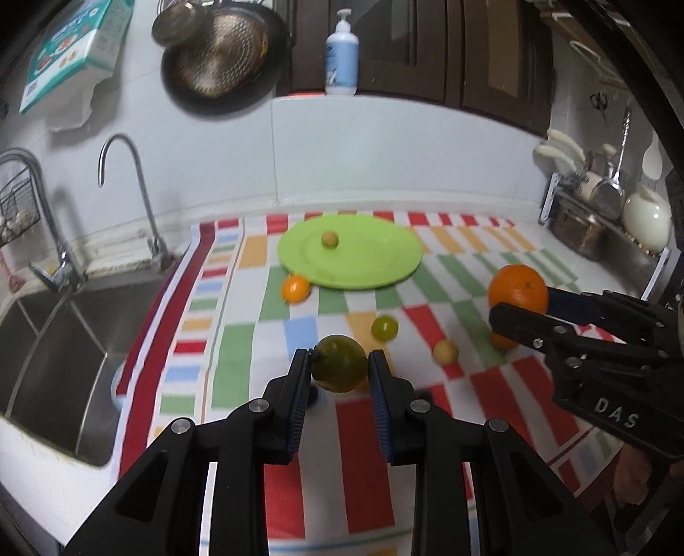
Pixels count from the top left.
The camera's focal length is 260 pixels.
the orange seen at 295,290 span across - 3.4 cm
estimated 3D distance, the dark green fruit seen at 340,362 to the lime-green plate seen at 376,253 - 30.7 cm
farther from lens, the lime-green plate or the dark green fruit seen at 340,362 - The lime-green plate
estimated depth of the orange seen at 295,290 - 30.3 cm
